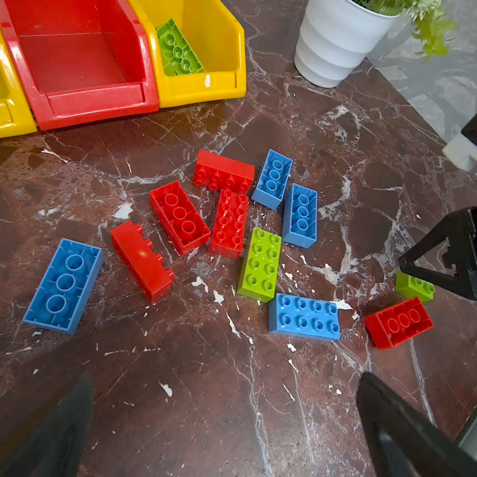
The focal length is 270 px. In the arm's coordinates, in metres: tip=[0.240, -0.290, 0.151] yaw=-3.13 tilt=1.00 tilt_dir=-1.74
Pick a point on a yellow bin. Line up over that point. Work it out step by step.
Yellow bin: pixel (213, 32)
Where the gripper would land: (176, 393)
Gap right in the picture: about 0.010 m
Gap up in the picture: about 0.389 m
Picture right, in the arm's axes = (cos(yaw), sin(yaw)) = (cos(-3.13), sin(-3.13)) = (-1.000, -0.012)
Picture up, in the arm's axes = (-sin(yaw), cos(yaw)) = (0.012, -1.000)
Move = gap right * picture right + gap up * picture up = 0.010 * (-1.000, -0.012) + 0.389 * (0.012, -1.000) = (-0.005, -0.389) m
Goal = tip + move = (0.240, -0.290) + (-0.005, -0.389) = (0.235, -0.679) m
Distance to move = sqrt((-0.005)^2 + (-0.389)^2) = 0.389 m
Lined up to begin with (within 0.02 m)? 0.389 >= 0.02, so no
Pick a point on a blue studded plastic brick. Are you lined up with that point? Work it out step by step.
Blue studded plastic brick: pixel (57, 307)
Where the gripper would land: (176, 393)
Gap right in the picture: about -0.097 m
Gap up in the picture: about 0.054 m
Picture right, in the arm's axes = (cos(yaw), sin(yaw)) = (cos(-3.13), sin(-3.13)) = (-1.000, -0.012)
Picture up, in the arm's axes = (-sin(yaw), cos(yaw)) = (0.012, -1.000)
Move = gap right * picture right + gap up * picture up = -0.097 * (-1.000, -0.012) + 0.054 * (0.012, -1.000) = (0.098, -0.053) m
Goal = tip + move = (0.240, -0.290) + (0.098, -0.053) = (0.338, -0.343) m
Distance to move = sqrt(0.098^2 + (-0.053)^2) = 0.111 m
Lined up (within 0.02 m)? 0.111 >= 0.02, so no
